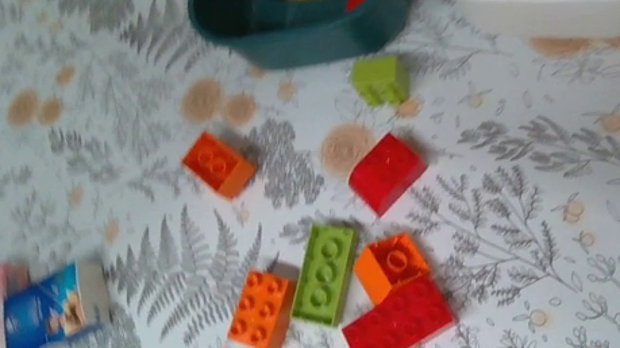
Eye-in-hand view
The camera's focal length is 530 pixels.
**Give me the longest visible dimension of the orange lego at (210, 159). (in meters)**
0.052 m

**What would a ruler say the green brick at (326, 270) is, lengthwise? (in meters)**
0.063 m

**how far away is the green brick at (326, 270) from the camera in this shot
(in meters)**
0.350 m

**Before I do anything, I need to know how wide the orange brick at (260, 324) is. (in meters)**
0.036 m

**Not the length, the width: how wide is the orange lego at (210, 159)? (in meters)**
0.032 m

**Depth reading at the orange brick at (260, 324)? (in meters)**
0.341 m

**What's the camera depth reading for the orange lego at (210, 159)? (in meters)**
0.392 m

